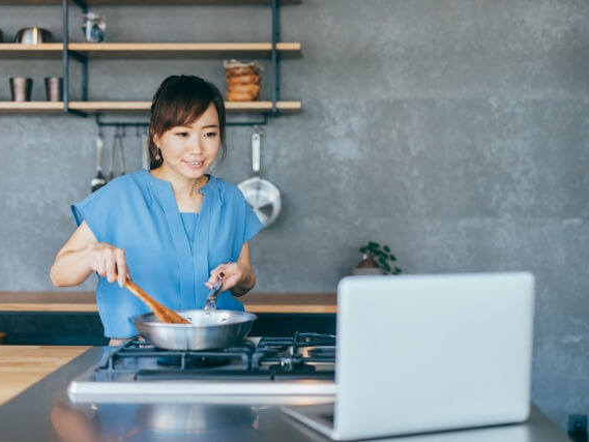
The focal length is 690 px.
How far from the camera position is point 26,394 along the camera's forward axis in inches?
44.9

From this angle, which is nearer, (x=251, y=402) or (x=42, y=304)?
(x=251, y=402)

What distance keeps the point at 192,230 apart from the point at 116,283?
0.74 ft

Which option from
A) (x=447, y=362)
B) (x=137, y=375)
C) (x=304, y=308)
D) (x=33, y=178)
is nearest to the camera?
(x=447, y=362)

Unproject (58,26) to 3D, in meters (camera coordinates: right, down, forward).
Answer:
(-1.13, -0.93, 3.33)

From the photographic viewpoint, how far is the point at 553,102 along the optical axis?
325 cm

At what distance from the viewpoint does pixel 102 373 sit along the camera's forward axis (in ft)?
3.94

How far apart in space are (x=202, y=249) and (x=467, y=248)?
1844 millimetres

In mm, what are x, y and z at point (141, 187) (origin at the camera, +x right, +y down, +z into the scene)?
(-388, -84, 1757)

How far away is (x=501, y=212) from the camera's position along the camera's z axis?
3252 mm

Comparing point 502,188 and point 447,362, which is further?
point 502,188

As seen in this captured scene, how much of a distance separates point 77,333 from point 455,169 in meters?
1.98

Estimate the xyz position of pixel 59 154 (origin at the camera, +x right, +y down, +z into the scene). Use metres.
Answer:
(-1.12, -0.32, 3.33)

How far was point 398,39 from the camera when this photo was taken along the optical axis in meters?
3.26

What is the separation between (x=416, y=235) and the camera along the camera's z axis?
3.27 meters

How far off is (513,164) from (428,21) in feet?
2.59

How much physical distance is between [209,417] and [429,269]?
238 cm

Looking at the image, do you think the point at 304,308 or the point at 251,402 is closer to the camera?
the point at 251,402

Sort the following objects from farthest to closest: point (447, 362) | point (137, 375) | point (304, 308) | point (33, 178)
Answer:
point (33, 178) → point (304, 308) → point (137, 375) → point (447, 362)

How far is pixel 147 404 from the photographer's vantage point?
41.9 inches

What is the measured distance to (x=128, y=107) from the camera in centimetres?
303

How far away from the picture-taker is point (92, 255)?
53.5 inches

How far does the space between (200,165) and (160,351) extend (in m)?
0.58
